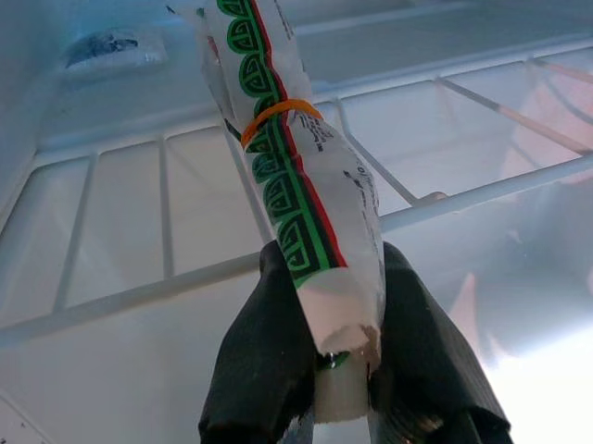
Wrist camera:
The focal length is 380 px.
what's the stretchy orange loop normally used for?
holding things closed or together

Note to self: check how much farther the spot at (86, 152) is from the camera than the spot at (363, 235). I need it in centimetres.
10.2cm.

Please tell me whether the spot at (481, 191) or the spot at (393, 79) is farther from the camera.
The spot at (393, 79).

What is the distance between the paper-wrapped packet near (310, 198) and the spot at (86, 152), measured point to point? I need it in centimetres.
14.2cm.

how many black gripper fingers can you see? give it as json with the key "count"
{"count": 2}

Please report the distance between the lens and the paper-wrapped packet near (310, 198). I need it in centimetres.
6.7cm.

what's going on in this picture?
a black gripper is holding a rolled-up white packet with a green and red pattern in front of a white wire shelf, in what looks like a fridge or freezer.

